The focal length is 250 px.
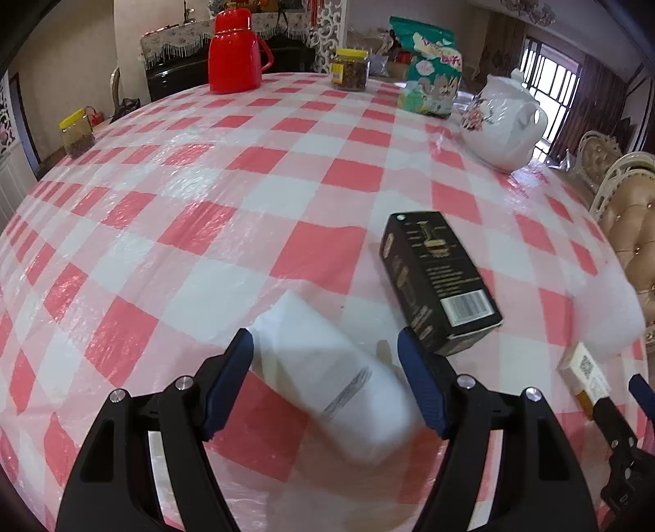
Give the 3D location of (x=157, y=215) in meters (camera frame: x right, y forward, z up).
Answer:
(-0.163, 0.199, 0.051)

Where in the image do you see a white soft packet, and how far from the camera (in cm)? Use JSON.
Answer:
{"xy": [328, 377], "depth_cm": 11.1}

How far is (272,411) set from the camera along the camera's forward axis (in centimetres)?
11.2

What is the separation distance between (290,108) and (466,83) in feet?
16.116

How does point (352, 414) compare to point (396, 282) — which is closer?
point (352, 414)

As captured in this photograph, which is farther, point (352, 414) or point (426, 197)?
point (426, 197)

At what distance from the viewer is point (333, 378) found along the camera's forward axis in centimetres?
11.0

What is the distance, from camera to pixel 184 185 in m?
0.229

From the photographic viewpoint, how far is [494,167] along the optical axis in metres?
0.298

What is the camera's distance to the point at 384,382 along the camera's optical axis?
4.27 inches

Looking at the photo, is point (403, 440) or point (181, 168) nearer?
point (403, 440)

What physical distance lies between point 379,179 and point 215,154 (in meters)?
0.201

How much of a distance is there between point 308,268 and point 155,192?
20.2cm

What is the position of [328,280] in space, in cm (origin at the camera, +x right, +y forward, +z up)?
(0.1, 16.4, -0.8)

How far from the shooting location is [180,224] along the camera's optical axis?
0.193 meters

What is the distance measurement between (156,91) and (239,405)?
238.8 cm

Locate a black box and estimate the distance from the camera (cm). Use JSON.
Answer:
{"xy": [440, 278], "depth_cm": 12.0}

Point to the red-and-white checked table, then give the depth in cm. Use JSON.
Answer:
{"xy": [172, 229], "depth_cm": 18.8}

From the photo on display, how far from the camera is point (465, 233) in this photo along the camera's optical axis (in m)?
0.202

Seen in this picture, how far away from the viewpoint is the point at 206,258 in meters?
0.171
